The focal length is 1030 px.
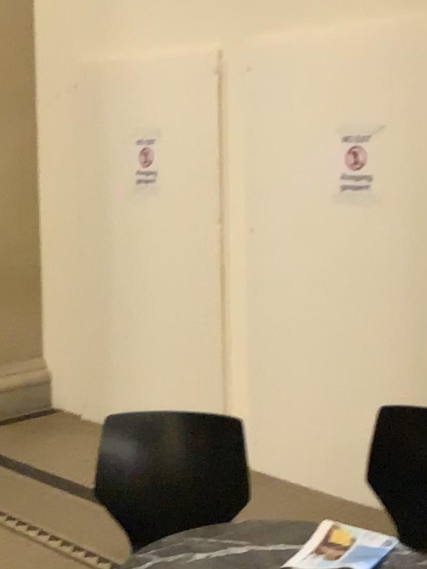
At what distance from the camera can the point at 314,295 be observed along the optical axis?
473 cm

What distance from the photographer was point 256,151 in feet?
16.1

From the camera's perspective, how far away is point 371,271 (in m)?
4.49

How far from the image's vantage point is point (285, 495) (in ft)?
15.4

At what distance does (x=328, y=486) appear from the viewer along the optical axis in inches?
187
